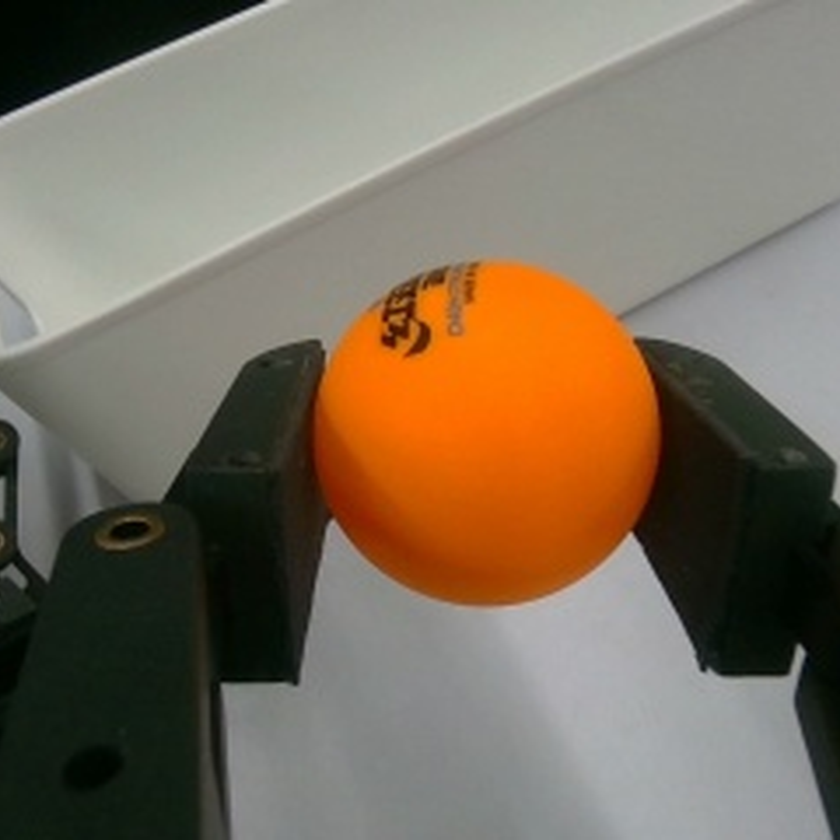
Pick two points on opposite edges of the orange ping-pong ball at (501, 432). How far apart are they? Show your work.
Real size ≈ 4.1 cm
Edges: (313, 432), (659, 432)
Size in pixels = 659 - 313 = 346 px
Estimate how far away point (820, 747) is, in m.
0.074
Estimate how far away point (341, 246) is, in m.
0.172
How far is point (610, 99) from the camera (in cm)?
17.7
